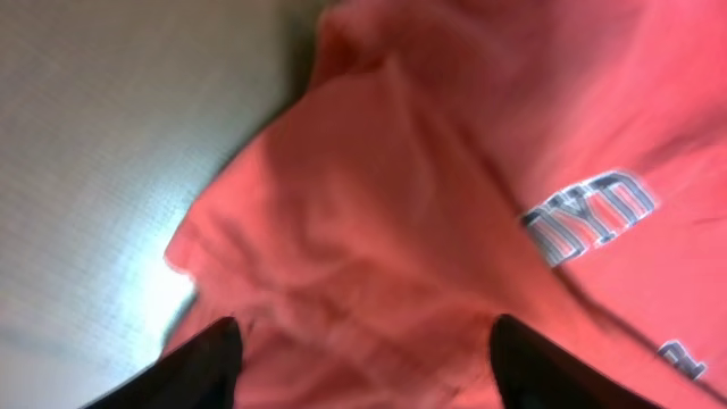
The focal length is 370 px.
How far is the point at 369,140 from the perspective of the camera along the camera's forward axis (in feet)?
0.552

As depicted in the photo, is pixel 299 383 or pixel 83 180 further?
pixel 299 383

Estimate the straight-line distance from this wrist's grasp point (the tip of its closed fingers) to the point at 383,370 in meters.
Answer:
0.121

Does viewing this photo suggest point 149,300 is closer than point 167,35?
No

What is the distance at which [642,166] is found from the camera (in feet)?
0.673

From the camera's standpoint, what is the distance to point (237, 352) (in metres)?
0.095

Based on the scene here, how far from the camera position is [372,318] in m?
0.193

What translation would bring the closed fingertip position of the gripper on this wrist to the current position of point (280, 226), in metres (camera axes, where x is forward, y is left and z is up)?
(0.076, 0.039, 0.024)

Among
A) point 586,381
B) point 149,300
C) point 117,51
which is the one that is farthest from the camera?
point 149,300

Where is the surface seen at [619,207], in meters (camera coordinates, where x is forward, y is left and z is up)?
(0.212, -0.146, -0.001)

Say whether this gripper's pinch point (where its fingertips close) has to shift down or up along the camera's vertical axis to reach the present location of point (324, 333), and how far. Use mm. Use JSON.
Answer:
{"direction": "down", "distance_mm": 33}

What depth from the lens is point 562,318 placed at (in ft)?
0.728

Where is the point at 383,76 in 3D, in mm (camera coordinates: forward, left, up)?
(164, -7, 57)

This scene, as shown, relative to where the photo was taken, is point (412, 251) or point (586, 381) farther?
point (412, 251)

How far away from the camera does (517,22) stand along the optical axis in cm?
17.2

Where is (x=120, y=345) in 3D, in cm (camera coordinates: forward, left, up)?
(18.4, 12.4, -7.1)

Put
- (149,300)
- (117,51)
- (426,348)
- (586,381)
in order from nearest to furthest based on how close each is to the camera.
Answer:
(586,381) < (117,51) < (149,300) < (426,348)

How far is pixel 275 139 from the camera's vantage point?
16.1 cm

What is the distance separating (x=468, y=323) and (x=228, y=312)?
12.6cm

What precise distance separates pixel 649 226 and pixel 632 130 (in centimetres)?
6.7

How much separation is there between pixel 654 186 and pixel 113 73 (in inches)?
11.15

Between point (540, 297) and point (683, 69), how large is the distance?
14.2 cm

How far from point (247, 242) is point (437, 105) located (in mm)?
110

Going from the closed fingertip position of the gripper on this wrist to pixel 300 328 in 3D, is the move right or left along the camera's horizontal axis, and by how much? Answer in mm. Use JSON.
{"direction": "left", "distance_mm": 33}

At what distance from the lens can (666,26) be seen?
0.180 m

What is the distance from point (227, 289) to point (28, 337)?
0.096 metres

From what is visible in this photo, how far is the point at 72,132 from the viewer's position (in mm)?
154
